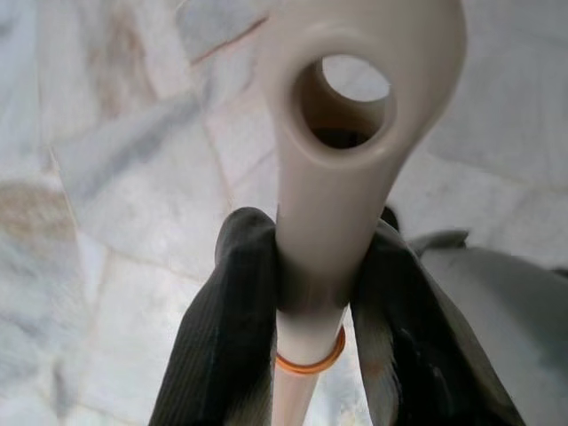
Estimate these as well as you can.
<question>How much distance separates the camera from point (86,84)? [mm] Number only.</question>
<answer>709</answer>
<question>How much distance separates the camera from the cream plastic handle at (324,190)? [mm] Number only.</question>
<answer>62</answer>
<question>How much distance separates the camera from point (283,236)? [mm] Number only.</question>
<answer>75</answer>
<question>How much distance separates the camera from point (465,147)? [mm] Number only.</question>
<answer>616</answer>
<question>How much distance separates the camera from point (386,187)? [mm] Number only.</question>
<answer>69</answer>
<question>How much distance separates the camera from point (193,101)? [mm] Number only.</question>
<answer>677</answer>
